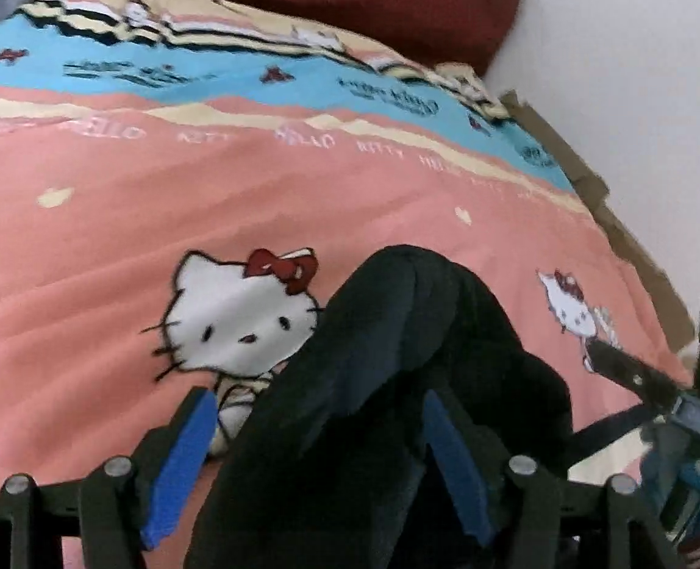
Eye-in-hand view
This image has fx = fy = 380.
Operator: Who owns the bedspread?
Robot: I can't tell from the photo who owns it.
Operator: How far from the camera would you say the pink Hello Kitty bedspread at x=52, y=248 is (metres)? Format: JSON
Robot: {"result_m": 0.231}
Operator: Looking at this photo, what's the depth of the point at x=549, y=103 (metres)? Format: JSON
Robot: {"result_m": 1.041}
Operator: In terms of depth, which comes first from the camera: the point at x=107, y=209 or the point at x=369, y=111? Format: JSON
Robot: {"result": "point at x=107, y=209"}
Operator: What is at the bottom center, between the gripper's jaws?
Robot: It is a piece of black fabric, possibly a garment.
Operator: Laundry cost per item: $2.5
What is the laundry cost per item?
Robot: $2.5 per item
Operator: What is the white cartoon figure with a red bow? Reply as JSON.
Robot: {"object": "Hello Kitty"}
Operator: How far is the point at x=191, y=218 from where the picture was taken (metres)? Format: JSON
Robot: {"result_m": 0.319}
